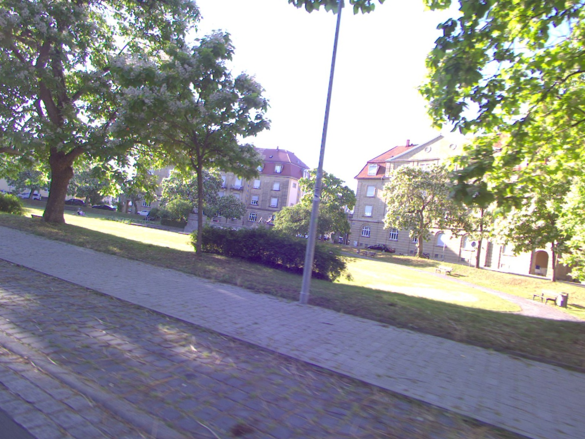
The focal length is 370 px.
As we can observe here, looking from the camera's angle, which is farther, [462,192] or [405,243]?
[405,243]

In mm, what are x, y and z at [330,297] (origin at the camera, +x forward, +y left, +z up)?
(7429, -755, -1508)

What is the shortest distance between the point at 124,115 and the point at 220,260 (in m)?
4.52

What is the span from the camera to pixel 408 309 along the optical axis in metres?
6.99

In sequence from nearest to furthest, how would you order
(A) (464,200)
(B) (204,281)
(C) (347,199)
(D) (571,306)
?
(B) (204,281) < (A) (464,200) < (D) (571,306) < (C) (347,199)

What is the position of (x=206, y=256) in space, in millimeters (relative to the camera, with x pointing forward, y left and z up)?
(11028, 2553, -1064)

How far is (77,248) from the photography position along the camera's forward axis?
11.3 meters

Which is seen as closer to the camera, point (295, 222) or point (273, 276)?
point (273, 276)

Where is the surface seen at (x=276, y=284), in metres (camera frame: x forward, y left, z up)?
(8.21, 0.35, -1.39)

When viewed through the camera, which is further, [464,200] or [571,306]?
[571,306]

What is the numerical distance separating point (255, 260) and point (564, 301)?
62.0ft

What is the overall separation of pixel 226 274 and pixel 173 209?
58621 mm

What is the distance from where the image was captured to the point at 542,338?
591 cm

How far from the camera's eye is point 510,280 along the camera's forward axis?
30720 mm

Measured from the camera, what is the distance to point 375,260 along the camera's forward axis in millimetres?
44287

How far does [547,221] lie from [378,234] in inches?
1737

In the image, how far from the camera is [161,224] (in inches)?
2629

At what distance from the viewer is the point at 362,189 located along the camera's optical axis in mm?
79606

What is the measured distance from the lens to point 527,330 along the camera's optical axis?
6229 mm

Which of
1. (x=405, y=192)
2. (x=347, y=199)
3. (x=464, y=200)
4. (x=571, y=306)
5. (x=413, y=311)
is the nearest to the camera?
(x=413, y=311)

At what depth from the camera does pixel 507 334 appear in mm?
6026

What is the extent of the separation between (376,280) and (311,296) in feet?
49.3

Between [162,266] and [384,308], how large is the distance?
18.7ft
